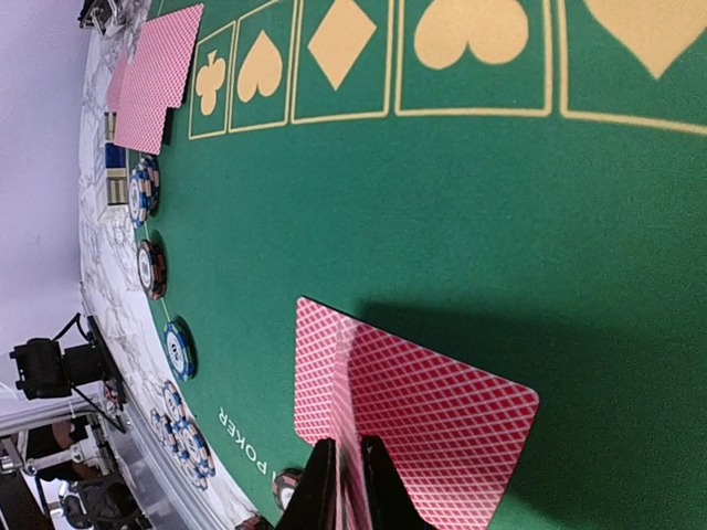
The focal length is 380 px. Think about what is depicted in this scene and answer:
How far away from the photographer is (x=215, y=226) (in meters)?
0.175

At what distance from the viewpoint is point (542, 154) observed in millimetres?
74

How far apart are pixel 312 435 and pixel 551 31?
15.6 centimetres

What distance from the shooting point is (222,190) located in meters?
0.167

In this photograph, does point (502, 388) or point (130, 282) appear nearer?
point (502, 388)

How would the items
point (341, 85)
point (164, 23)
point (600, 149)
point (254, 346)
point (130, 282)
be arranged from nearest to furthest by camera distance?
point (600, 149)
point (341, 85)
point (254, 346)
point (164, 23)
point (130, 282)

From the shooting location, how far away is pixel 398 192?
0.335 feet

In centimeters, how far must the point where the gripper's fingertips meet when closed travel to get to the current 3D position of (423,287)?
5.0

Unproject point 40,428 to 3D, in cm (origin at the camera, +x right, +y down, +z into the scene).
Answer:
(-110.7, 60.7, 98.4)

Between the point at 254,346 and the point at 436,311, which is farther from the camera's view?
the point at 254,346

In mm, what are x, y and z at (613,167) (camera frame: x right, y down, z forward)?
(55, -19, 63)

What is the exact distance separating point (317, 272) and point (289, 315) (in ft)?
0.082

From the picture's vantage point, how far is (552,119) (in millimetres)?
70

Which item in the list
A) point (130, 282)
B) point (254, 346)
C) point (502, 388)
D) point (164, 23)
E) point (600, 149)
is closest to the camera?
point (600, 149)

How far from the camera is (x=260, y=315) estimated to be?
15.7 centimetres

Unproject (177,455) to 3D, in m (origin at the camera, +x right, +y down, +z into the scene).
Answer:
(-0.147, 0.170, 0.284)

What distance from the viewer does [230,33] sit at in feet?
0.499

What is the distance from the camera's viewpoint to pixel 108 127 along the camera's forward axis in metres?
0.282

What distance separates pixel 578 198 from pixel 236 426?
19.3cm

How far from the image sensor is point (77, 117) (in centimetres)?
52.7

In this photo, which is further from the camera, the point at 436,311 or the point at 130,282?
the point at 130,282

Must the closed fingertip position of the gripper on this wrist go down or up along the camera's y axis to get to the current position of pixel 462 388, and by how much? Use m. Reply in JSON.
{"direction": "up", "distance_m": 0.018}

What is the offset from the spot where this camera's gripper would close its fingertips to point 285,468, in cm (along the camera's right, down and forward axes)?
(-2.9, 4.7, 6.9)

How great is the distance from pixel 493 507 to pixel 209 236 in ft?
0.548

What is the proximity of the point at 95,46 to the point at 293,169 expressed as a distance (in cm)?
54.8

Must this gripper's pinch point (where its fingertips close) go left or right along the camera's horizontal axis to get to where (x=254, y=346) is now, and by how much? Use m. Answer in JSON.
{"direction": "left", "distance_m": 0.041}

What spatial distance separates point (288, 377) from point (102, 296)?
1.403 feet
